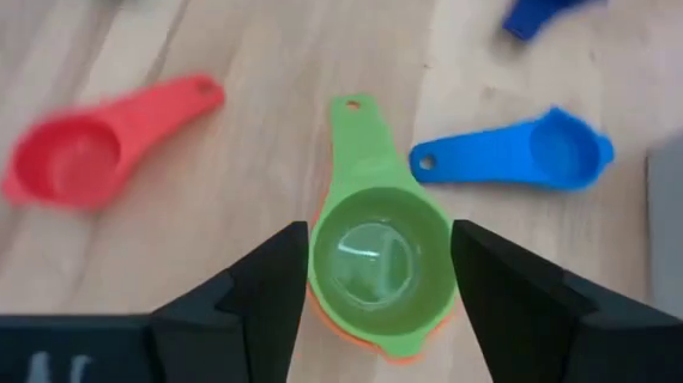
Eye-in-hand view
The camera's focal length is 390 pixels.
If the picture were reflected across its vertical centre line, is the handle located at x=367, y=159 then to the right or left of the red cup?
left
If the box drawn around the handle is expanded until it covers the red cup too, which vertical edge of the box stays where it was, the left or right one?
right
